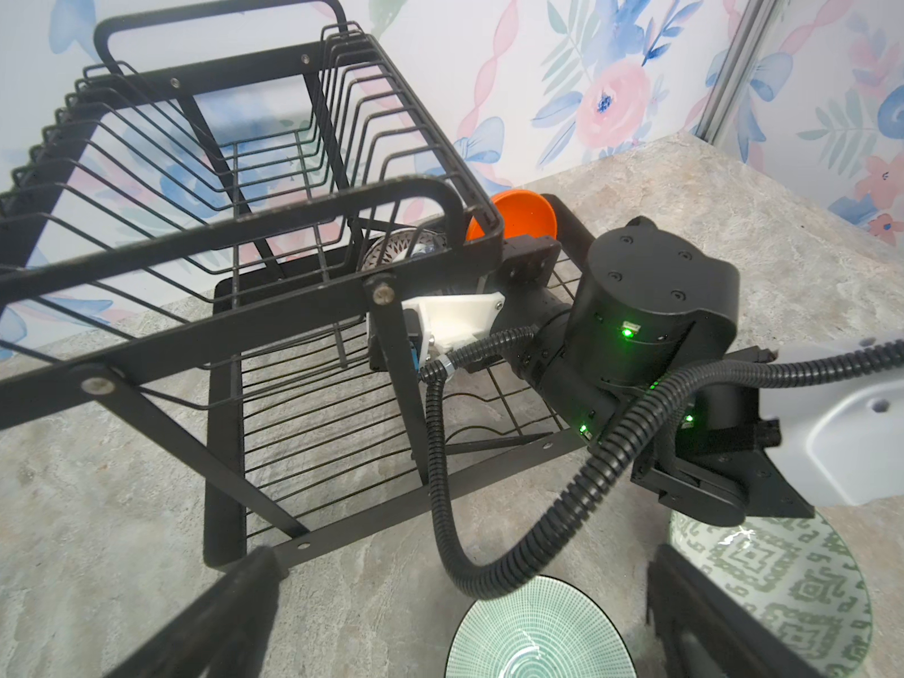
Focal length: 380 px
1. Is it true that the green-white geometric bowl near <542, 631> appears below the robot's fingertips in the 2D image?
yes
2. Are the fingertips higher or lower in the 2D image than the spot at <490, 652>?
higher
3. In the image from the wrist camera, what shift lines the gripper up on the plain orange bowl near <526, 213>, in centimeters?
7.7 right; 2.2 up
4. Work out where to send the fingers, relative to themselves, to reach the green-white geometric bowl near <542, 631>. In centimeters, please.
5.9 right; 20.7 down; 9.7 forward
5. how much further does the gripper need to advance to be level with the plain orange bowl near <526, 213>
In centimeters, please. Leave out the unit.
38.4
